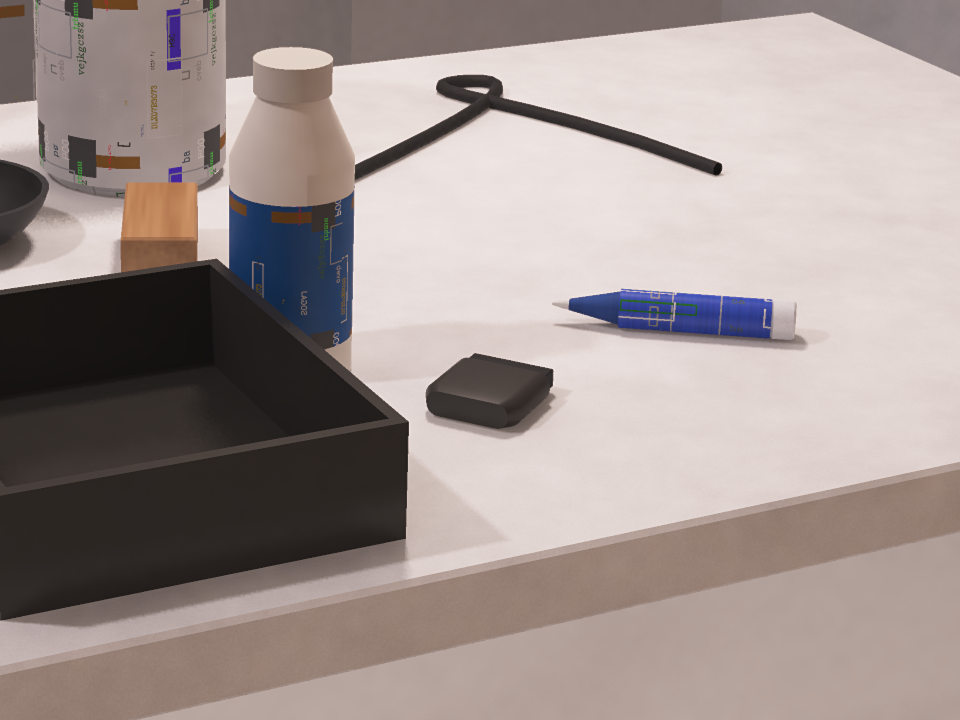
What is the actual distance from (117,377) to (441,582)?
0.197 metres

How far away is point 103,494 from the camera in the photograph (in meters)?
0.831

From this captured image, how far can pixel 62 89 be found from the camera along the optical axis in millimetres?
1190

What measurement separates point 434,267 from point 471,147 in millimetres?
170

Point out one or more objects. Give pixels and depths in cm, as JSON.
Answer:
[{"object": "bottle", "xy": [296, 198], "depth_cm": 97.9}]

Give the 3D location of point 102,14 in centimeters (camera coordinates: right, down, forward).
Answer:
(-16.9, -15.5, 116.7)

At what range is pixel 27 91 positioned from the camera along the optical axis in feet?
11.370

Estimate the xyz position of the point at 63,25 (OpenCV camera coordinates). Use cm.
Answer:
(-18.8, -15.1, 117.7)

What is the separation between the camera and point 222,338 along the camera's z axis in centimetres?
100.6

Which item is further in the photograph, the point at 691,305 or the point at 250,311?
the point at 691,305

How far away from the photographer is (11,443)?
94.6cm

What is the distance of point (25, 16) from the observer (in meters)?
3.426

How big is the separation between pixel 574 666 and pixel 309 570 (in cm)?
145.5

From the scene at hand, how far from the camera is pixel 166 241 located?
42.71 inches

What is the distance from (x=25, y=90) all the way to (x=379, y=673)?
1.437 meters

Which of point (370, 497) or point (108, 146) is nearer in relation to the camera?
point (370, 497)

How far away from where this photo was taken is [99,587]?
84.3 centimetres

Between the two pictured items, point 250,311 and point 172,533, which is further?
point 250,311
